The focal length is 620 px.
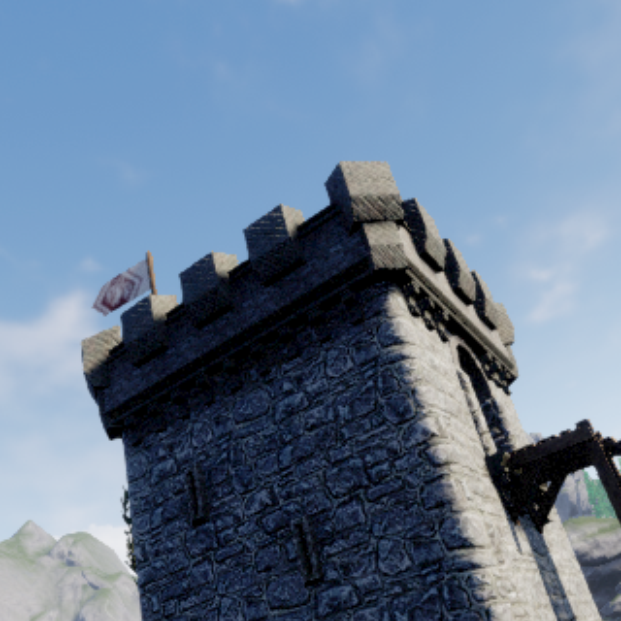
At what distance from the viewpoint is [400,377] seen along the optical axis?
1445cm

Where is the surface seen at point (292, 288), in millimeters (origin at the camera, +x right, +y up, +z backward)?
(-488, 488, -16692)

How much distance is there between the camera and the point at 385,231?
52.1 ft

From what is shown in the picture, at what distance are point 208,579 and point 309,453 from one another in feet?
14.2

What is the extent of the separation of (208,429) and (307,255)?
18.2ft

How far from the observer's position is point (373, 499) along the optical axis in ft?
44.8

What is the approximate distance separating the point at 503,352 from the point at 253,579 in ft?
42.0

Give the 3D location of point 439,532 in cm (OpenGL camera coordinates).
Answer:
(272, -472, -1255)

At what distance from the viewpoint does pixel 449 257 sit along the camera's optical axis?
20017mm

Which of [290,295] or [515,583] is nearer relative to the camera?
[515,583]

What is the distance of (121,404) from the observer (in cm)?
1886

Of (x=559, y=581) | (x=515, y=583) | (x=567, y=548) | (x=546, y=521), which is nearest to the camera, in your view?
(x=515, y=583)

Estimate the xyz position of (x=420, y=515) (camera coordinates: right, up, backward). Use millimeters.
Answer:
(2371, -4462, -12927)

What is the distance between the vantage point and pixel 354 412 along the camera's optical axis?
48.6 feet

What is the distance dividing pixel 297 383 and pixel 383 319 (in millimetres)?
2789

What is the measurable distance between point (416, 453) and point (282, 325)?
5127 mm

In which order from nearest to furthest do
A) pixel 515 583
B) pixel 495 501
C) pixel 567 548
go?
pixel 515 583, pixel 495 501, pixel 567 548

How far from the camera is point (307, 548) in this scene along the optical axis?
1402cm

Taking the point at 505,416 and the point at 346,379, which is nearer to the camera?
the point at 346,379

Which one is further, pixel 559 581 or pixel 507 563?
pixel 559 581

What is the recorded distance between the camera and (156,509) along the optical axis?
678 inches

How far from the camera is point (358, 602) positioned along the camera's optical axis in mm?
12931

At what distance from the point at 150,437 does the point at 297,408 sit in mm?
5399
